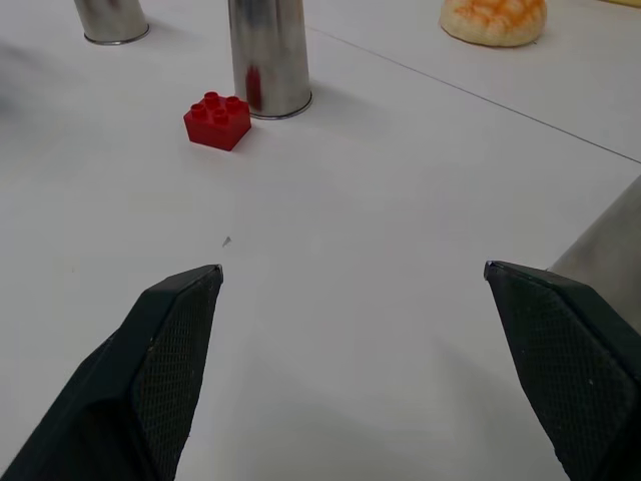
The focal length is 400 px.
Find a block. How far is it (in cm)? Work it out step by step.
Location: (217, 119)
Edge pixels: (186, 112), (249, 128)
Size in pixels = √((249 − 186)² + (128 − 112)²) = 65 px
Physical size ≈ 4.1 cm
Depth = focal length × physical size / size in pixels = 400 × 4.1 / 65 = 25.2 cm
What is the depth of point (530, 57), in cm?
35.0
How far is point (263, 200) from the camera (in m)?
0.224
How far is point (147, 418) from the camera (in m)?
0.061
